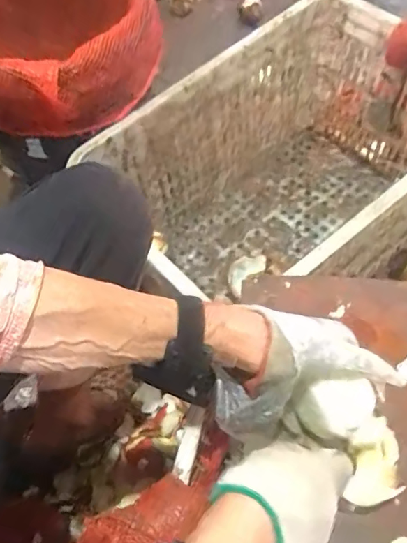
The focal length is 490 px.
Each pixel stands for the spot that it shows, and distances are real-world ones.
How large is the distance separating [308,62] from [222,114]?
200 mm

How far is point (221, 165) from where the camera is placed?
0.921 meters

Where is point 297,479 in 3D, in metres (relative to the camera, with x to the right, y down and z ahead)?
(0.061, 0.140, 0.317)

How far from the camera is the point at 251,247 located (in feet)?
2.970

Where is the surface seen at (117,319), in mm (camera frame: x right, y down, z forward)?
(-61, 35, 333)

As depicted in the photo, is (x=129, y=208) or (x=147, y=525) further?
(x=129, y=208)

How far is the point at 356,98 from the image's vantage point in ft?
3.013

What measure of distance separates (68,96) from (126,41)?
11.1 centimetres

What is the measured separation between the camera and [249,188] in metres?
0.988

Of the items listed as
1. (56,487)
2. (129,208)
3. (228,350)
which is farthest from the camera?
(56,487)

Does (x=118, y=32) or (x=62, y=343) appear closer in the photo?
(x=62, y=343)

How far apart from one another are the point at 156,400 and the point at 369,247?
373 mm

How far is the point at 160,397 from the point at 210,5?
4.038 ft

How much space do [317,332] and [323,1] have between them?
2.167 ft

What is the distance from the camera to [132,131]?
0.726 metres

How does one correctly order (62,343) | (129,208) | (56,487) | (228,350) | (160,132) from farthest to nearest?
1. (160,132)
2. (56,487)
3. (129,208)
4. (228,350)
5. (62,343)

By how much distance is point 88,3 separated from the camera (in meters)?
0.780

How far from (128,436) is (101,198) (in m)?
0.400

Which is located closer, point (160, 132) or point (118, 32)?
point (118, 32)

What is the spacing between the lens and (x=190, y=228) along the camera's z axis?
93.3 cm

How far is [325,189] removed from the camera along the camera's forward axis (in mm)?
956

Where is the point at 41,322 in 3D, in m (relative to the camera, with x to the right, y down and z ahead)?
(-0.107, 0.035, 0.311)

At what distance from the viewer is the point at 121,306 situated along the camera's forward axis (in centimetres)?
33.5
